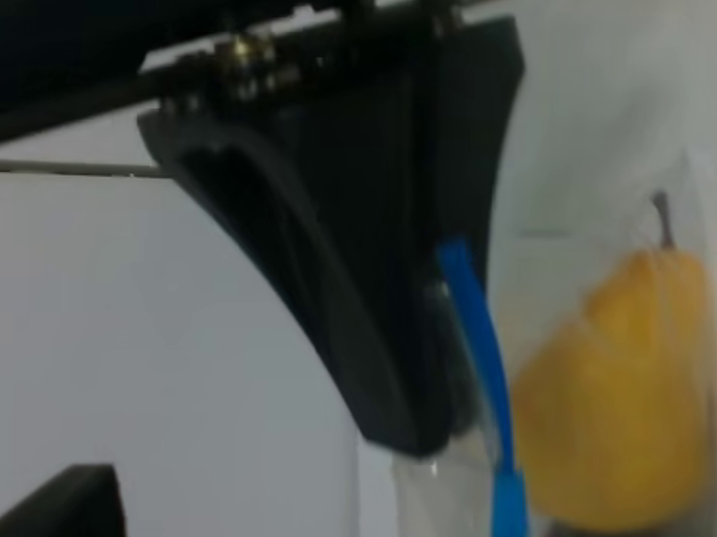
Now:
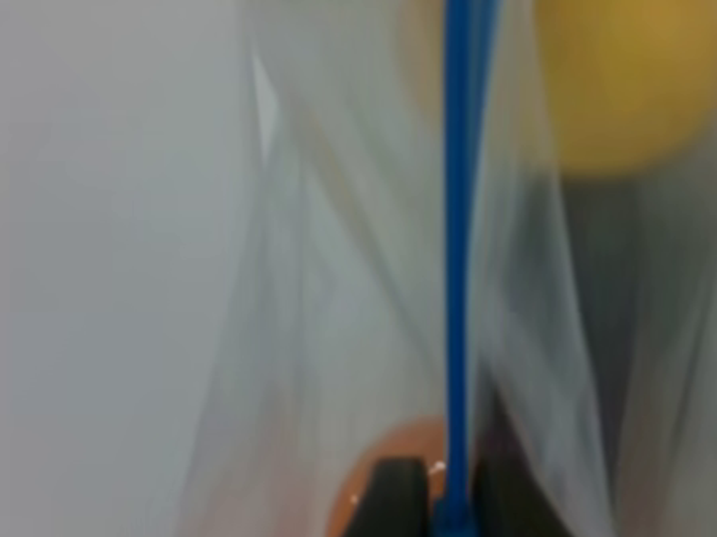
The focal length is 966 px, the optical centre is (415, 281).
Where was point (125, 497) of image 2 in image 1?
out of view
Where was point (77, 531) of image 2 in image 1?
out of view
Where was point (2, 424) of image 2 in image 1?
out of view
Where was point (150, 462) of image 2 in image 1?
out of view
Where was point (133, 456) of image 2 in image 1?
out of view
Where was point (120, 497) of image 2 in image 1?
out of view
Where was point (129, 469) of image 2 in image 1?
out of view
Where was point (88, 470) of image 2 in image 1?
out of view
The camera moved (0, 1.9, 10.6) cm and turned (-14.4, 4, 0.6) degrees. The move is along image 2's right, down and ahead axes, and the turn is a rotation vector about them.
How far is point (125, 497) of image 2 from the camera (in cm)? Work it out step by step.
Same point in image 1: out of view, so can't triangulate
Depth by eye ≈ 38.7 cm
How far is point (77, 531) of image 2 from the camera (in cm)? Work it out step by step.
Same point in image 1: out of view, so can't triangulate
Depth by eye ≈ 39.8 cm
